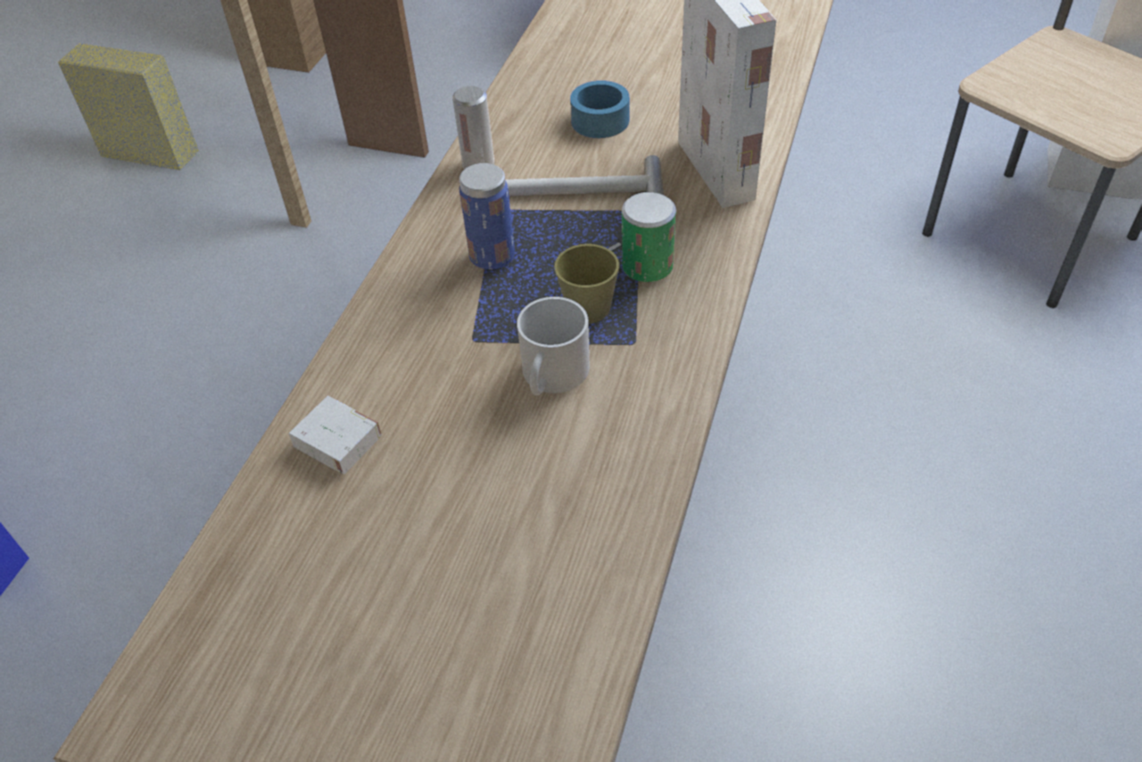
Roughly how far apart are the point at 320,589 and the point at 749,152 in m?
0.868

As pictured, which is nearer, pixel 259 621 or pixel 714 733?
pixel 259 621

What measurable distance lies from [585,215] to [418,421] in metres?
0.459

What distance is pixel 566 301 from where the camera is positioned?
1332 millimetres

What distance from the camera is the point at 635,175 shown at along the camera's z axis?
5.397 ft

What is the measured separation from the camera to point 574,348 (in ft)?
4.240

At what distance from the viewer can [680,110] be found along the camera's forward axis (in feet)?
5.411

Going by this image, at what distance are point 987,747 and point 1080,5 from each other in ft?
9.171

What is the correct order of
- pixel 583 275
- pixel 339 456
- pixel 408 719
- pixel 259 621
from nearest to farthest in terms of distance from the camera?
1. pixel 408 719
2. pixel 259 621
3. pixel 339 456
4. pixel 583 275

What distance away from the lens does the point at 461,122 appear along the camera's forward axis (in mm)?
1592

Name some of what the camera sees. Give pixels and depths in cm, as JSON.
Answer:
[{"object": "jar", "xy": [486, 216], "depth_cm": 142.7}, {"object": "mug", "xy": [557, 360], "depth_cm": 129.5}]

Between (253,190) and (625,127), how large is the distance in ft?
5.567

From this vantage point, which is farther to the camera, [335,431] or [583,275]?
[583,275]

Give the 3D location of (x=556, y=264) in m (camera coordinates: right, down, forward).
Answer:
(-0.020, -0.157, 1.388)

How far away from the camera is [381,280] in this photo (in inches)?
59.18

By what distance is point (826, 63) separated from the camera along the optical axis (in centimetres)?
339.1

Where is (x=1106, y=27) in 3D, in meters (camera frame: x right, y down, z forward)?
(1.334, -0.881, 2.557)

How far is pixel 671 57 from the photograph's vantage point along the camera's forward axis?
1874mm
